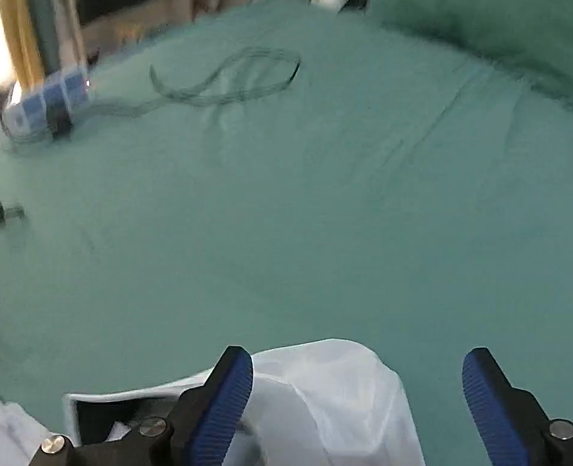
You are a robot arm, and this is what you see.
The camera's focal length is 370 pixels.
Q1. Estimate, in the real 3D scene, the distance from the spot at pixel (529, 87) to the spot at pixel (210, 8).
A1. 57.4 inches

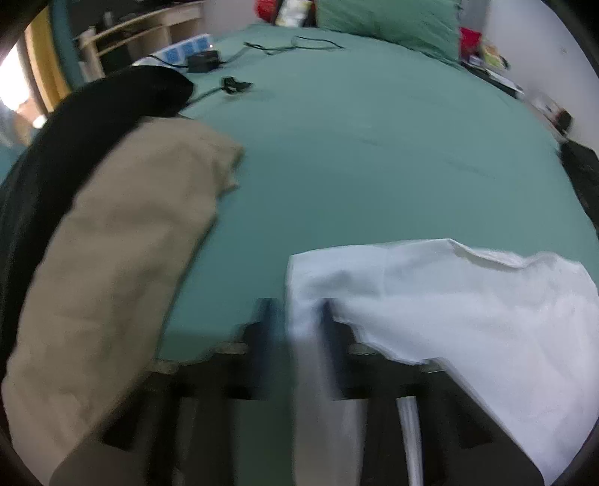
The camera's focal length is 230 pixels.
Q2. Estimate, in the real 3D scene, the distance from the spot at pixel (306, 267) to the spot at pixel (458, 279).
A2. 4.1 inches

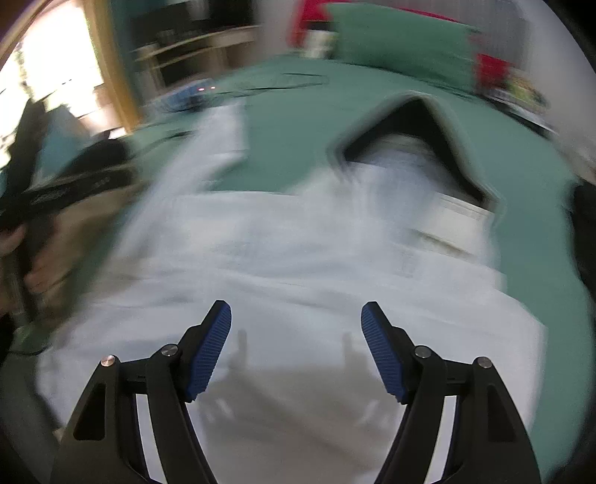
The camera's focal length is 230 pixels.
Q3. Estimate, in the real 3D scene, the distance from the spot at pixel (314, 239) to the spot at pixel (371, 394).
A3. 5.7 inches

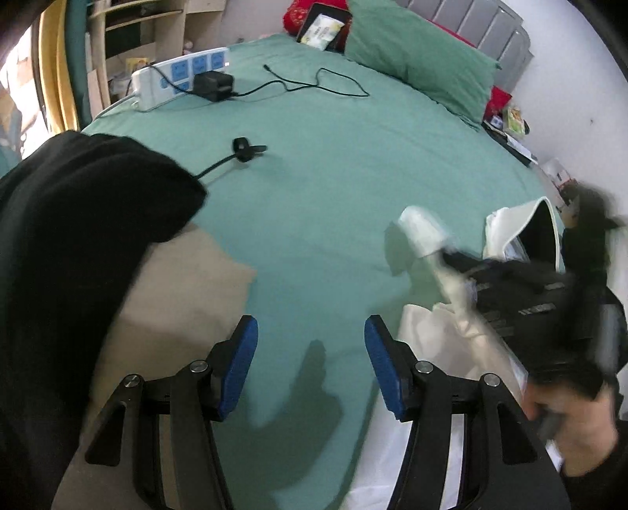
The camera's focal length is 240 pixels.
Q4. Estimate, in the real 3D scene, the distance from the spot at pixel (291, 111) to the spot at pixel (234, 399).
A4. 14.5 inches

